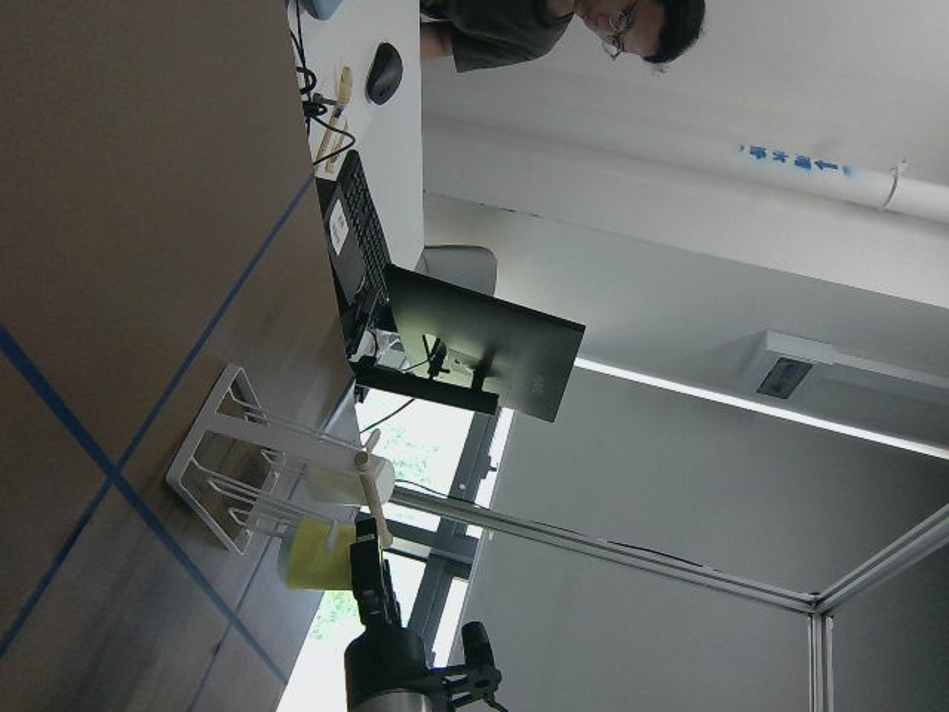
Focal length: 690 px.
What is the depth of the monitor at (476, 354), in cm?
120.9
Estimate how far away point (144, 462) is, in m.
0.586
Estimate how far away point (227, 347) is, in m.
0.682
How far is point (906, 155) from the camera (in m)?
2.570
